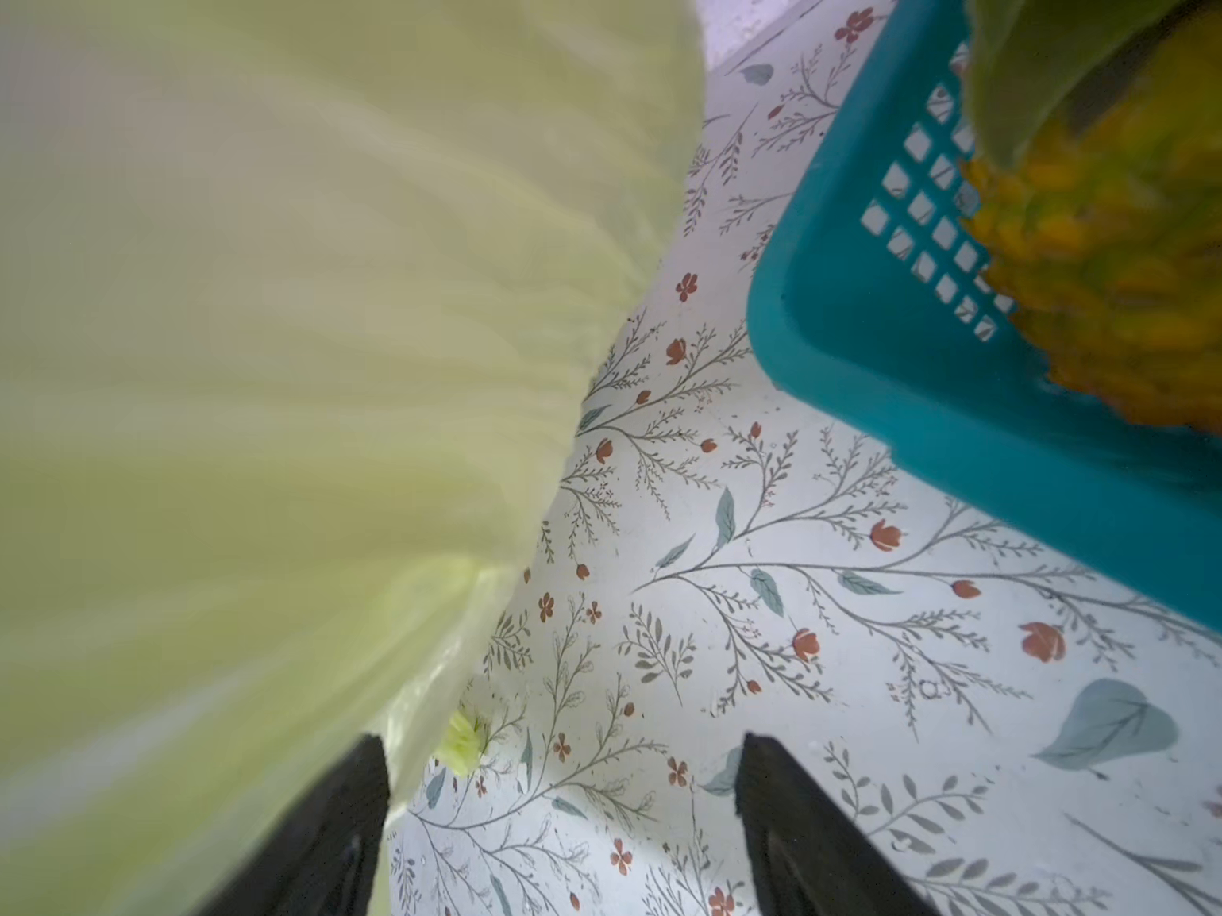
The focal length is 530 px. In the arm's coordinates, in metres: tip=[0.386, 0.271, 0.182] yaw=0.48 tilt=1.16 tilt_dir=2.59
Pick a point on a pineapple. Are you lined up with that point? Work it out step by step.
Pineapple: at (1153, 220)
Where the gripper would land if lowered straight down: (918, 756)
Gap right in the picture ≈ 0.098 m
Gap up in the picture ≈ 0.084 m
Picture right, in the arm's axes = (cos(yaw), sin(yaw)) = (cos(0.48), sin(0.48)) = (0.887, 0.462)
Picture up, in the arm's axes = (-sin(yaw), cos(yaw)) = (-0.462, 0.887)
Move = gap right × picture right + gap up × picture up = 0.098 × (0.887, 0.462) + 0.084 × (-0.462, 0.887) = (0.048, 0.120) m
New position = tip + move = (0.386, 0.271) + (0.048, 0.120) = (0.434, 0.391) m
Distance to move = √(0.048² + 0.120²) = 0.129 m
Lined up (within 0.02 m)? 0.129 ≥ 0.02, so no
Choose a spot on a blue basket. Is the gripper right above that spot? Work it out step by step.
Blue basket: at (883, 335)
Where the gripper would land if lowered straight down: (918, 756)
Gap right in the picture ≈ 0.043 m (measured parallel to the ground, though from here the point appears left of the landing spot)
Gap up in the picture ≈ 0.113 m
Picture right, in the arm's axes = (cos(yaw), sin(yaw)) = (cos(0.48), sin(0.48)) = (0.887, 0.462)
Picture up, in the arm's axes = (-sin(yaw), cos(yaw)) = (-0.462, 0.887)
Move = gap right × picture right + gap up × picture up = 0.043 × (0.887, 0.462) + 0.113 × (-0.462, 0.887) = (-0.014, 0.120) m
New position = tip + move = (0.386, 0.271) + (-0.014, 0.120) = (0.372, 0.391) m
Distance to move = √((-0.014)² + 0.120²) = 0.121 m
Lined up (within 0.02 m)? 0.121 ≥ 0.02, so no
